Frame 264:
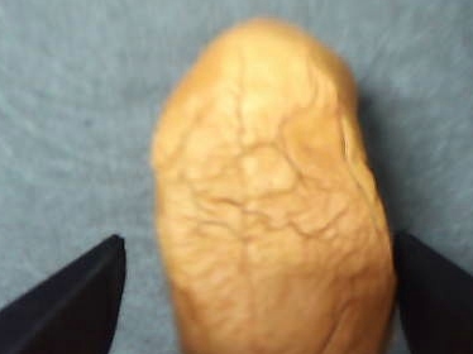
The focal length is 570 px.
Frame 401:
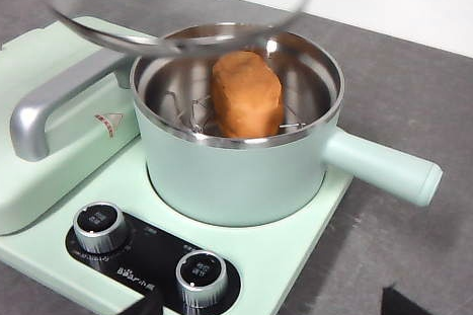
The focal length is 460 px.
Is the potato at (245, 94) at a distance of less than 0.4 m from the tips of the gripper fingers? yes
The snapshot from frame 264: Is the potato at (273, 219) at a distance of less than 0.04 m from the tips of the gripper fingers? yes
